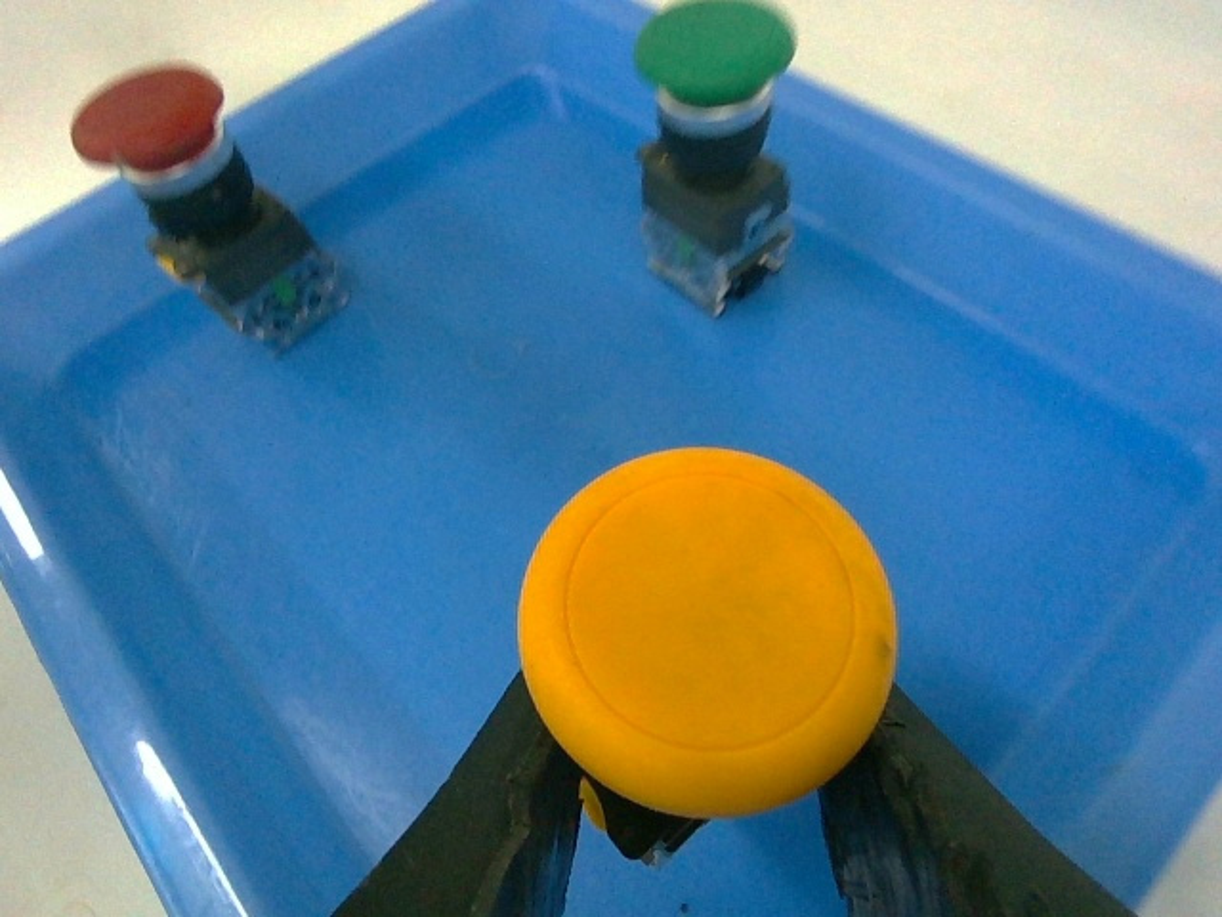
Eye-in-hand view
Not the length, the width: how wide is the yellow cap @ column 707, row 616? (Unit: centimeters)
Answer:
3.8 cm
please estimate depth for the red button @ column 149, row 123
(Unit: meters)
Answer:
0.189 m
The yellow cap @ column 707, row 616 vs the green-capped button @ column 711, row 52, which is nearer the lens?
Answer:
the yellow cap
